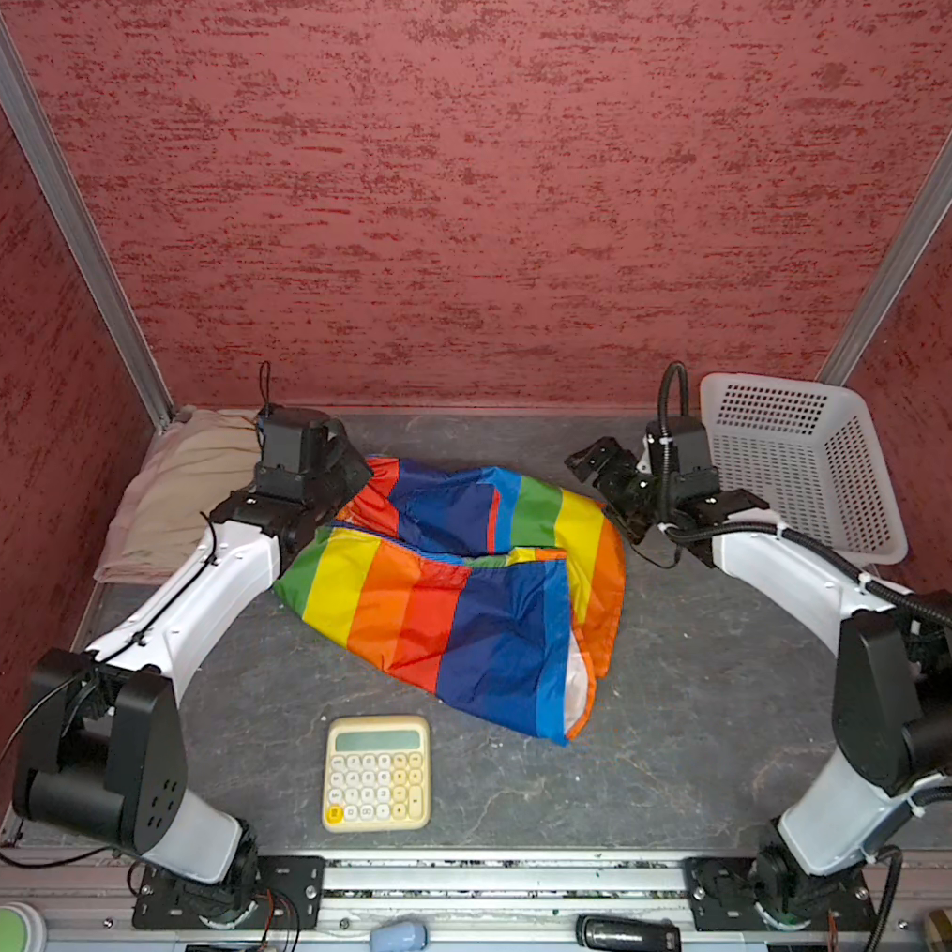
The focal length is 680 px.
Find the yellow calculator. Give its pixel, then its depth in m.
(377, 764), 0.821 m
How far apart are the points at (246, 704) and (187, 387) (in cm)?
63.1
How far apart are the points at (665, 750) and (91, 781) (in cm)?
67.3
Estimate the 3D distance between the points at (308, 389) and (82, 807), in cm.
87.8
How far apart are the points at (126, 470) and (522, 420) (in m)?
0.682
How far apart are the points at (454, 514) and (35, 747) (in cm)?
61.7
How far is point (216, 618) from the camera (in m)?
0.534
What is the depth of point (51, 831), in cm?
79.4
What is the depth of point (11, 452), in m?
0.857
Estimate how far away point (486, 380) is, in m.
1.227
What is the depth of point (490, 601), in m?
0.956
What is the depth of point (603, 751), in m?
0.858
